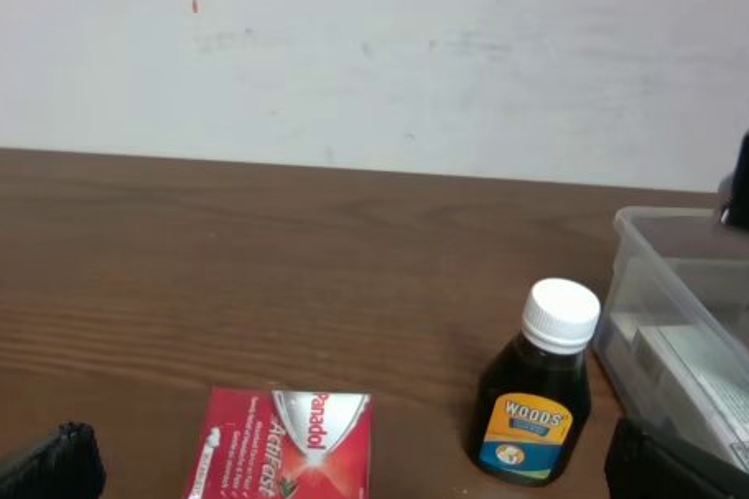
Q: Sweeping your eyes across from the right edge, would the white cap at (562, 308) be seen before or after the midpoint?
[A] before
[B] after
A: [A]
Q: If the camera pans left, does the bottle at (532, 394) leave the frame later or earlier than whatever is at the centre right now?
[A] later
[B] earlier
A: [B]
